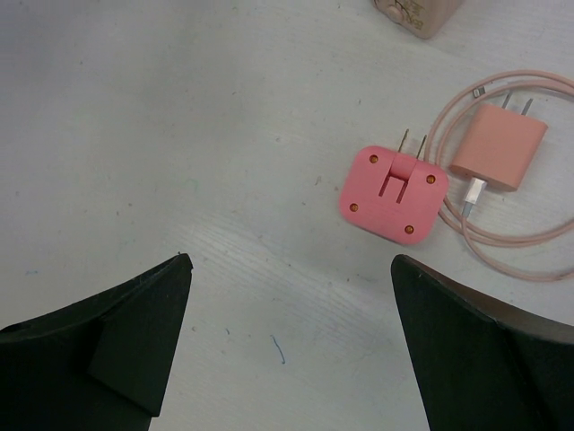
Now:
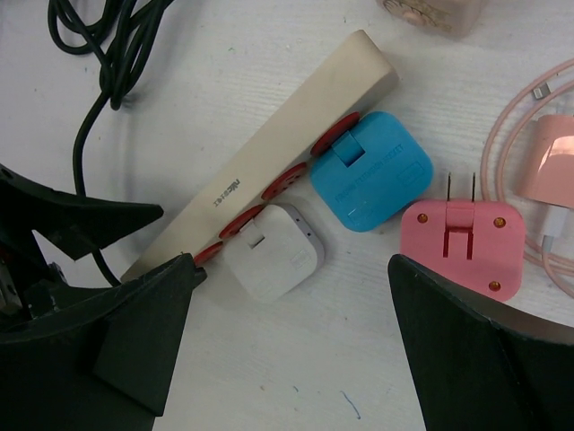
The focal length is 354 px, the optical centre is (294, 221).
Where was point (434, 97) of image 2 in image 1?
[399, 82]
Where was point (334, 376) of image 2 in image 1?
[268, 320]
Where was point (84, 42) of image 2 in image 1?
out of view
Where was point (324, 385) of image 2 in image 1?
[256, 329]
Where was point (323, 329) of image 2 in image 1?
[266, 273]
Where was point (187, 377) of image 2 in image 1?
hidden
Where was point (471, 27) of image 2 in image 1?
[436, 31]
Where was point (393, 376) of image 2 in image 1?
[322, 323]
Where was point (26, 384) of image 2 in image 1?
on the gripper
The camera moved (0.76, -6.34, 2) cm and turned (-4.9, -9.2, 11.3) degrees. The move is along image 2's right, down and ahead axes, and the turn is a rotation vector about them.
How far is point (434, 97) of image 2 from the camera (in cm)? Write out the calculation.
In image 1: (399, 82)
Lens distortion: small
Corrected for the turn = (399, 82) rotated by (4.9, 9.2, -11.3) degrees = (434, 10)
Disparity in y = 10 − 97 = -87 px
Pixels from centre = 10 − 221 = -211 px
Depth = (focal length × move down − pixels from centre × move ahead) ÷ disparity = (354 × (-6.34) − (-211) × 2) ÷ (-87) = (-2244.36 − (-422)) ÷ (-87) = -1822.36 ÷ (-87) = 20.9 cm
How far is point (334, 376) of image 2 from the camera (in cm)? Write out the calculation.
In image 1: (268, 320)
Lens distortion: small
Corrected for the turn = (268, 320) rotated by (4.9, 9.2, -11.3) degrees = (341, 286)
Disparity in y = 286 − 376 = -90 px
Pixels from centre = 286 − 221 = 65 px
Depth = (focal length × move down − pixels from centre × move ahead) ÷ disparity = (354 × (-6.34) − 65 × 2) ÷ (-90) = (-2244.36 − 130) ÷ (-90) = -2374.36 ÷ (-90) = 26.4 cm
